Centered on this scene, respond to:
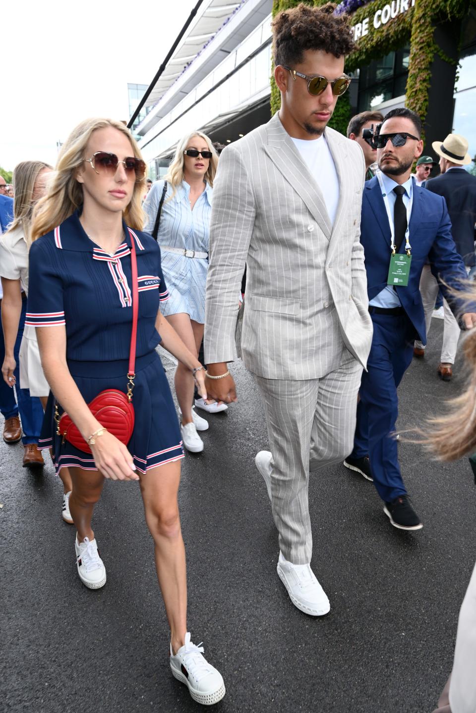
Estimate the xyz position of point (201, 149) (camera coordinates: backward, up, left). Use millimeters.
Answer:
(-4102, 1674, 294)

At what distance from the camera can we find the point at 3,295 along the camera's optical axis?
3.49 m

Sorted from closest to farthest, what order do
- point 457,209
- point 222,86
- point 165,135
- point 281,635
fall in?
point 281,635
point 457,209
point 222,86
point 165,135

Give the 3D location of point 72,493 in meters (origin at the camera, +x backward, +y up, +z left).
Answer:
(-2.44, -0.66, 0.80)

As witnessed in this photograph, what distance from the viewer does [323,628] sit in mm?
2334

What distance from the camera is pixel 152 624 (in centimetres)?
239

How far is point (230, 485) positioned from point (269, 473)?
996 mm

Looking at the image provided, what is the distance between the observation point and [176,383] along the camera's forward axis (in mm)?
4234

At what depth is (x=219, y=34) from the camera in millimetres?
28516

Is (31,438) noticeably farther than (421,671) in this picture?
Yes

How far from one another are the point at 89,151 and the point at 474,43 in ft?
37.4

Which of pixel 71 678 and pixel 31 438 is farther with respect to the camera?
pixel 31 438

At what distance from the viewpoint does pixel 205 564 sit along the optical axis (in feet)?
9.18

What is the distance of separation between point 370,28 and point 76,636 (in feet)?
46.8

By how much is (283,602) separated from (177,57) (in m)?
42.6

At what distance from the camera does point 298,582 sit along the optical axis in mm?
2459

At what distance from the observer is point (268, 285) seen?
7.35 ft

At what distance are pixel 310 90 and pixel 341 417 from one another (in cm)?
146

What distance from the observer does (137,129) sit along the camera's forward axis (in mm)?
75375

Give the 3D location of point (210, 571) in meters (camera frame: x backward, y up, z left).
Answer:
(-2.74, -1.16, 0.15)

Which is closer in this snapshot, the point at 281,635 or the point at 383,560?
the point at 281,635

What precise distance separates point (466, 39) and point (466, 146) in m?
6.88

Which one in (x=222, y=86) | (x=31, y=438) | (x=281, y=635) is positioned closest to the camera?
(x=281, y=635)
